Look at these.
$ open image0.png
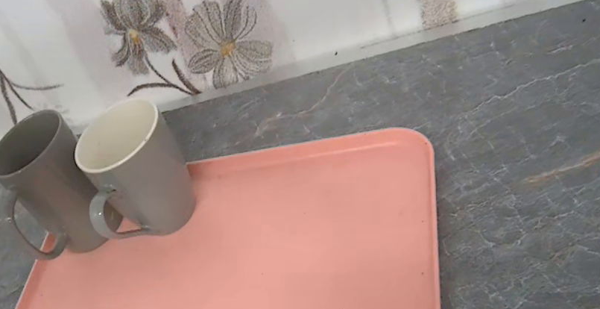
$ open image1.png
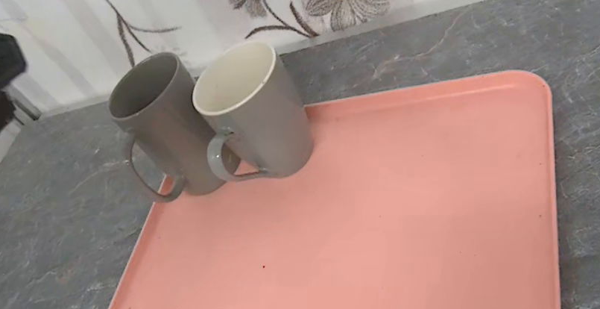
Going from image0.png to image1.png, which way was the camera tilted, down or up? down
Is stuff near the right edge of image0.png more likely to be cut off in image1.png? yes
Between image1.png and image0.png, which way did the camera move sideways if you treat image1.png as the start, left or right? right
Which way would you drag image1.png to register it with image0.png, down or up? down
